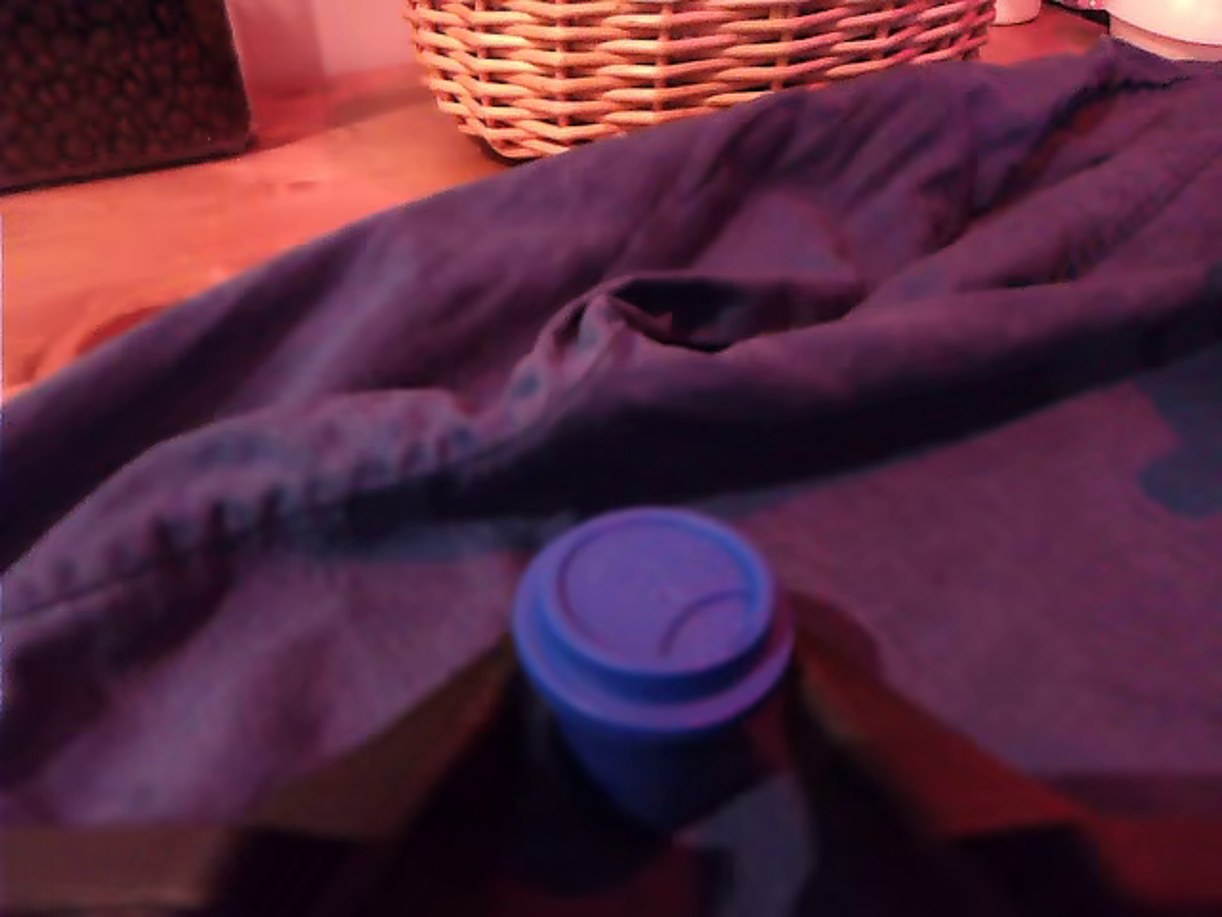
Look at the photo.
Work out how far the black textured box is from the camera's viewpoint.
Approx. 30.6 cm.

